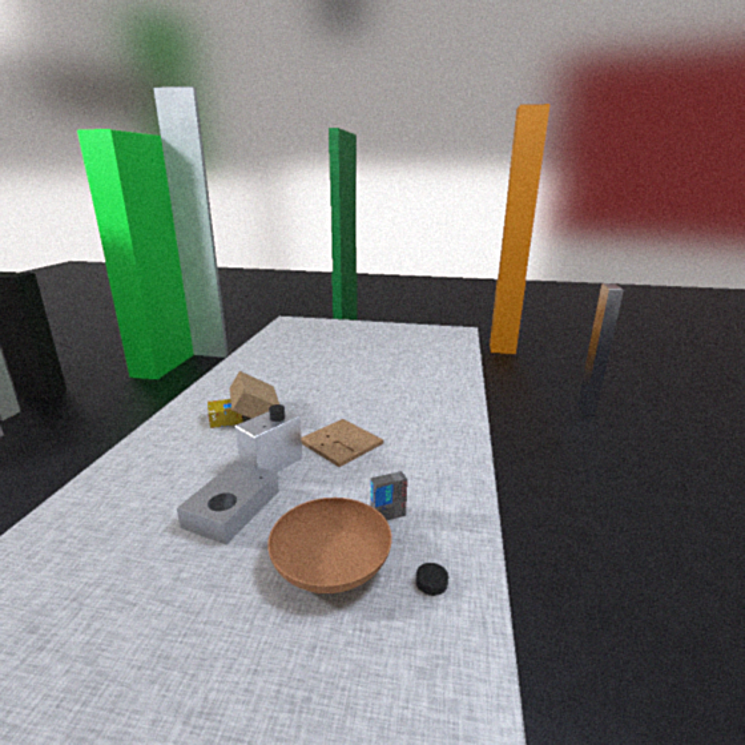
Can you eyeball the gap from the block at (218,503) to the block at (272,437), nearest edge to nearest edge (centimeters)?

0.6

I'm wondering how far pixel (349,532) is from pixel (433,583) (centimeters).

12.5

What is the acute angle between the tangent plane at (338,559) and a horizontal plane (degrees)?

0

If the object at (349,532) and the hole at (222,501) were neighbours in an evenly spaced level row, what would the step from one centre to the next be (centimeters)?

15.1

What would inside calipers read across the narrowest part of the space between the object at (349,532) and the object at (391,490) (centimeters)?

0.9

